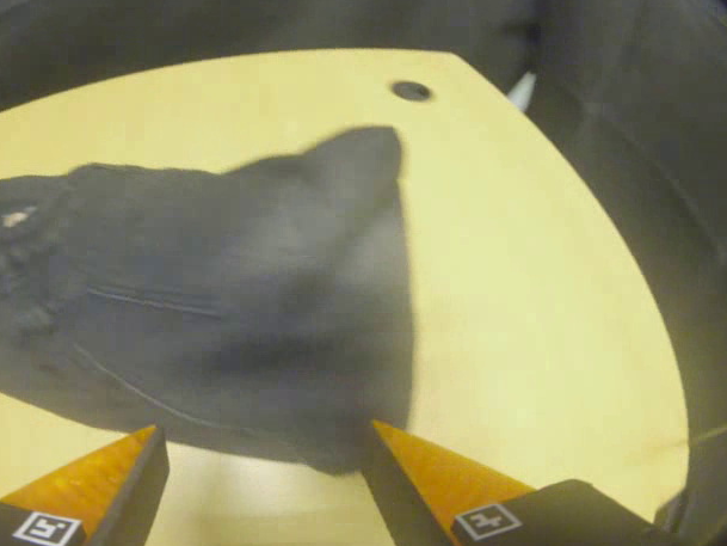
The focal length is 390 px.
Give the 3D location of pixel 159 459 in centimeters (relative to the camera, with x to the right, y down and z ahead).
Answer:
(-7.1, 8.0, 11.2)

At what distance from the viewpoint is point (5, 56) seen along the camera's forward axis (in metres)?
0.27

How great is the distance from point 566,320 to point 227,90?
1.436ft

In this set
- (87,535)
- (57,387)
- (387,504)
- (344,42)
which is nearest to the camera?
(87,535)

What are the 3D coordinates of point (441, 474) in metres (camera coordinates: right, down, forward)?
(0.028, 0.069, 0.102)

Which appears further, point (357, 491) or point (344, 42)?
point (344, 42)

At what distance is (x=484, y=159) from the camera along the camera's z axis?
36.3 cm

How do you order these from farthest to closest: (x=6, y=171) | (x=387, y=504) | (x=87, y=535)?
(x=6, y=171) > (x=387, y=504) > (x=87, y=535)

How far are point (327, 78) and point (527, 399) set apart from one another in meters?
0.44

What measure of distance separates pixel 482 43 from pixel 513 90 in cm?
13.7

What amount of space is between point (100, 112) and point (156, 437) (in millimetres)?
432

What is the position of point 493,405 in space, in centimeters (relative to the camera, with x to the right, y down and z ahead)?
(8.8, 9.3, 22.3)

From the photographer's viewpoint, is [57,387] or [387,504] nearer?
[387,504]

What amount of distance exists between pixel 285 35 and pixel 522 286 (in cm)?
48.1

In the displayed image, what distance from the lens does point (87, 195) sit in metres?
0.23

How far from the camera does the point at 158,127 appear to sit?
32.9 cm

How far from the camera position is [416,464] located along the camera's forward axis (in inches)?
4.36

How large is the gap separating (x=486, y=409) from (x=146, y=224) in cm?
26.1

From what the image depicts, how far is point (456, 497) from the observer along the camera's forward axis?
0.286ft

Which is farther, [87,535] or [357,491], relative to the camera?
[357,491]

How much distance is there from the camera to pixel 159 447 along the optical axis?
0.11 meters

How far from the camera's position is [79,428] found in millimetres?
169

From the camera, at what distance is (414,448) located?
123 millimetres
